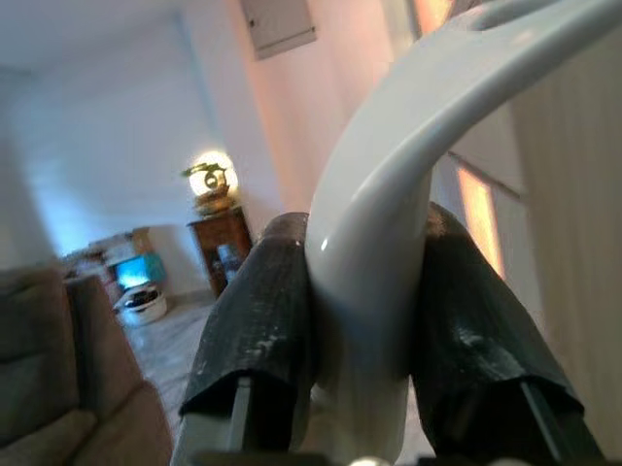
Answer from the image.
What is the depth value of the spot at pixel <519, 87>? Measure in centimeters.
It's 6.2 cm away.
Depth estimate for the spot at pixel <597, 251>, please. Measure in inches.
Around 31.2 in.
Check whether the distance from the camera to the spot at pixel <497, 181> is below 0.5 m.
Nope
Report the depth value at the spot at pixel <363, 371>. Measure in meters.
I'd estimate 0.072 m.
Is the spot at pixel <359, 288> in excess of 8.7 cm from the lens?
Nope
